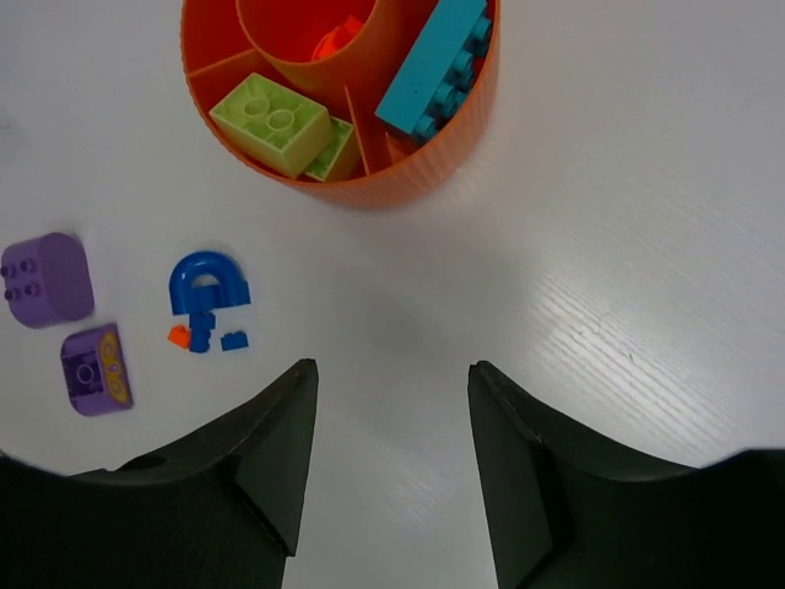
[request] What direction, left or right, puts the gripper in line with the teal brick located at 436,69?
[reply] Right.
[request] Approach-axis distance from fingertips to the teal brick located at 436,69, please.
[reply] 12.7cm.
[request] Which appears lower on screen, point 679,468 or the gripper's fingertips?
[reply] Point 679,468.
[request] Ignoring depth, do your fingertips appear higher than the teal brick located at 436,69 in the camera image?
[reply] No.
